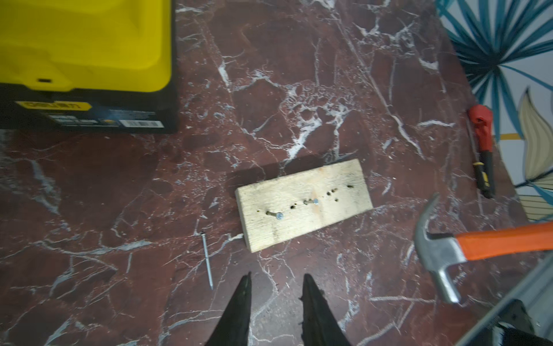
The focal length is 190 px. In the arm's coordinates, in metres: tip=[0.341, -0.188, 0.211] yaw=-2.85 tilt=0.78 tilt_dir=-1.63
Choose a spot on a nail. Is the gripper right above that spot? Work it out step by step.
Nail: pixel (202, 233)
Spot straight below the gripper: (232, 245)
Offset right in the picture ≈ -0.040 m
Offset up in the picture ≈ 0.015 m
Picture right, in the arm's axes = (cos(yaw), sin(yaw)) = (cos(-2.85), sin(-2.85)) = (-0.958, -0.287)
Picture up, in the arm's axes = (-sin(yaw), cos(yaw)) = (0.287, -0.958)
Move = offset right · picture right + offset up · picture up = -0.040 · (-0.958, -0.287) + 0.015 · (0.287, -0.958) = (0.043, -0.003) m
New position = tip + move = (0.341, -0.188) + (0.043, -0.003) = (0.384, -0.191) m
Distance to move = √(0.043² + (-0.003)²) = 0.043 m
Lined up (within 0.02 m)? 0.043 ≥ 0.02, so no
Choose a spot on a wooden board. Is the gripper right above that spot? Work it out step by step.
Wooden board: pixel (335, 184)
Spot straight below the gripper: (232, 245)
Offset right in the picture ≈ 0.144 m
Offset up in the picture ≈ 0.081 m
Picture right, in the arm's axes = (cos(yaw), sin(yaw)) = (cos(-2.85), sin(-2.85)) = (-0.958, -0.287)
Picture up, in the arm's axes = (-sin(yaw), cos(yaw)) = (0.287, -0.958)
Move = offset right · picture right + offset up · picture up = 0.144 · (-0.958, -0.287) + 0.081 · (0.287, -0.958) = (-0.115, -0.119) m
New position = tip + move = (0.341, -0.188) + (-0.115, -0.119) = (0.226, -0.307) m
Distance to move = √((-0.115)² + (-0.119)²) = 0.165 m
Lined up (within 0.02 m)? 0.165 ≥ 0.02, so no
